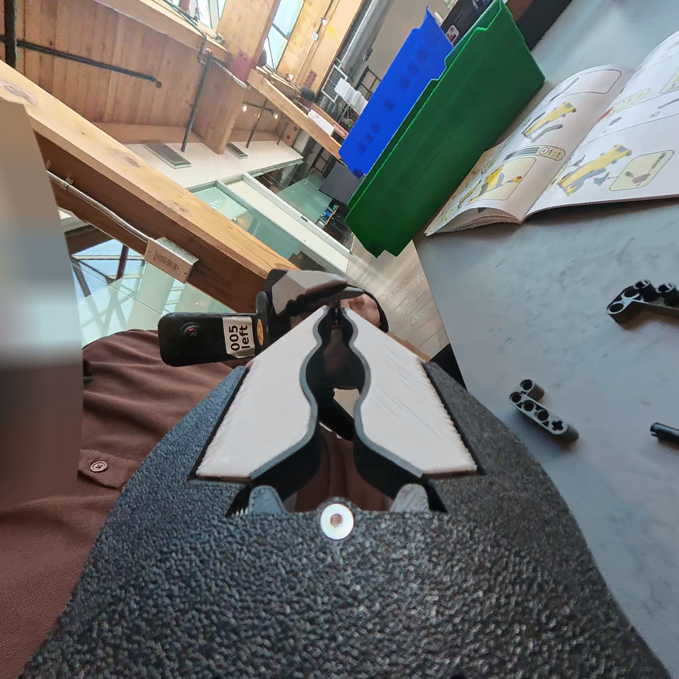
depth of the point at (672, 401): 99mm.
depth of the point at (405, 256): 2718mm.
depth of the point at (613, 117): 188mm.
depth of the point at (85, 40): 2545mm.
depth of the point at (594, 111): 214mm.
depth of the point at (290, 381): 89mm.
